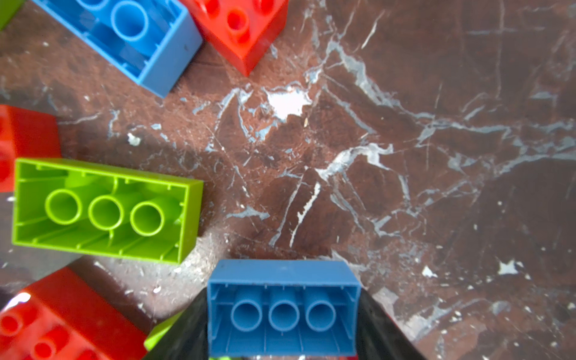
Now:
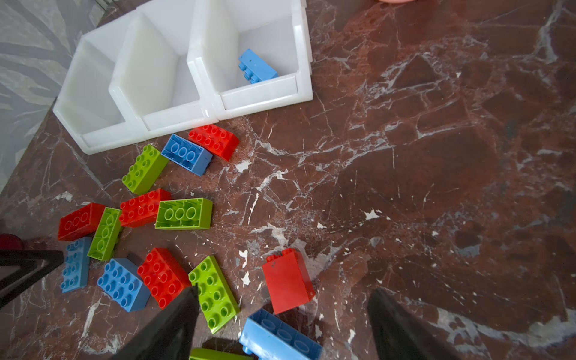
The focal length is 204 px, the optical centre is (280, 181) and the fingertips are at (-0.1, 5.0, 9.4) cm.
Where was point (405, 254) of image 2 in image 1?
[529, 328]
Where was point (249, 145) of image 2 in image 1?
[311, 51]
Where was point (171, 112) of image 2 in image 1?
out of view
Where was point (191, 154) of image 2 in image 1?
[131, 12]
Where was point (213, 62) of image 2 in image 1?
out of view
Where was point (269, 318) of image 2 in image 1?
out of view
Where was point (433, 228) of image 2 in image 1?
[572, 299]
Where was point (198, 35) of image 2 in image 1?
out of view
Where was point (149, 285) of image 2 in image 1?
out of view
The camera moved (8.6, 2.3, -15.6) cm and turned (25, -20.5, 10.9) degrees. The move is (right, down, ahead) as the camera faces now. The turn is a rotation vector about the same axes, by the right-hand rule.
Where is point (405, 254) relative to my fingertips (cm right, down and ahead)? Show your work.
Match in image 1: (529, 328)
Lens distortion: small
Without the rotation = (529, 328) rotated by (-25, 20.5, -10.9) degrees = (2248, 1066)
Parallax in x = 2248 - 405 = 1843 px
Pixels from centre = 2248 - 280 = 1968 px
Depth = (focal length * move right - pixels from centre * move ahead) / parallax = (204 * 8.6 - 1968 * (-15.6)) / 1843 = (1754.4 - (-30700.8)) / 1843 = 32455.2 / 1843 = 17.6 cm
Right of the camera ~ 10.9 cm
Down from the camera ~ 5.9 cm
From the fingertips = (right, down, depth) - fingertips = (10.9, 5.9, 17.6) - (-0.1, 5.0, 9.4) = (11.0, 0.9, 8.2) cm
If I closed now, would that point be between the fingertips? no
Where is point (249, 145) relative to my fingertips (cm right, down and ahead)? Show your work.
Match in image 1: (311, 51)
Lens distortion: small
Without the rotation = (311, 51) rotated by (-25, 20.5, -10.9) degrees = (365, 138)
Parallax in x = 365 - 249 = 116 px
Pixels from centre = 365 - 280 = 85 px
Depth = (focal length * move right - pixels from centre * move ahead) / parallax = (204 * 8.6 - 85 * (-15.6)) / 116 = (1754.4 - (-1326)) / 116 = 3080.4 / 116 = 26.6 cm
Right of the camera ~ -4.0 cm
Down from the camera ~ -4.3 cm
From the fingertips = (right, down, depth) - fingertips = (-4.0, -4.3, 26.6) - (-0.1, 5.0, 9.4) = (-3.9, -9.3, 17.2) cm
If I closed now, would that point be between the fingertips? no
